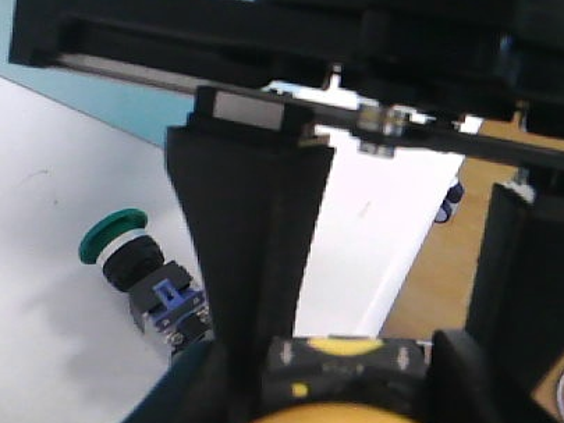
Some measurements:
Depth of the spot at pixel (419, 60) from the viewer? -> 3.7 inches.
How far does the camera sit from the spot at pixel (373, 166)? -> 16.5 inches.
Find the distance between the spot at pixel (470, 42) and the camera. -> 3.6 inches.
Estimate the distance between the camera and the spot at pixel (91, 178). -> 16.0 inches.
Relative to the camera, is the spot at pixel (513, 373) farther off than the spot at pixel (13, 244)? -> Nope.
